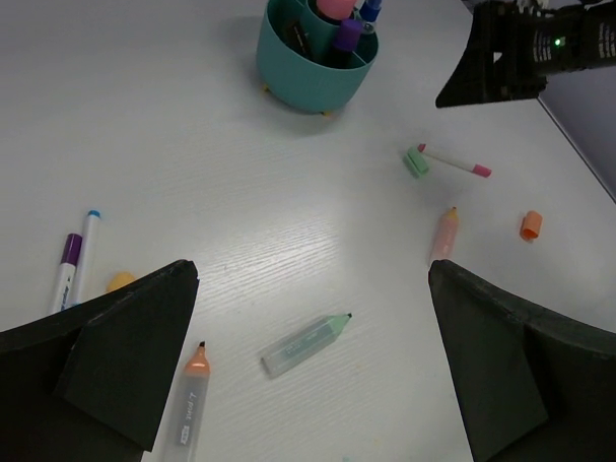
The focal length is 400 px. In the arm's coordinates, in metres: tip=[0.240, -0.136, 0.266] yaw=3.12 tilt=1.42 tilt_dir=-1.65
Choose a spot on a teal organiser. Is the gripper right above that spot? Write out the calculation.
Teal organiser: at (310, 86)
Spot straight below the gripper: (231, 376)
Gap right in the image: about 0.053 m
Gap up in the image: about 0.337 m
Image right, in the arm's axes = (cos(yaw), sin(yaw)) = (cos(3.12), sin(3.12)) = (-1.000, 0.022)
Image up, in the arm's axes = (-sin(yaw), cos(yaw)) = (-0.022, -1.000)
Move = gap right * image right + gap up * image up = 0.053 * (-1.000, 0.022) + 0.337 * (-0.022, -1.000) = (-0.060, -0.336) m
Target = tip + move = (0.240, -0.136) + (-0.060, -0.336) = (0.180, -0.472) m
Length of the move = sqrt((-0.060)^2 + (-0.336)^2) = 0.341 m
Lined up (within 0.02 m)? 0.341 >= 0.02, so no
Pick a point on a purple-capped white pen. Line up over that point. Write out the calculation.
Purple-capped white pen: at (73, 244)
Spot straight below the gripper: (231, 376)
Gap right in the image: about -0.155 m
Gap up in the image: about 0.105 m
Image right, in the arm's axes = (cos(yaw), sin(yaw)) = (cos(3.12), sin(3.12)) = (-1.000, 0.022)
Image up, in the arm's axes = (-sin(yaw), cos(yaw)) = (-0.022, -1.000)
Move = gap right * image right + gap up * image up = -0.155 * (-1.000, 0.022) + 0.105 * (-0.022, -1.000) = (0.153, -0.108) m
Target = tip + move = (0.240, -0.136) + (0.153, -0.108) = (0.393, -0.244) m
Length of the move = sqrt(0.153^2 + (-0.108)^2) = 0.187 m
Lined up before moving (within 0.02 m)? 0.187 >= 0.02, so no
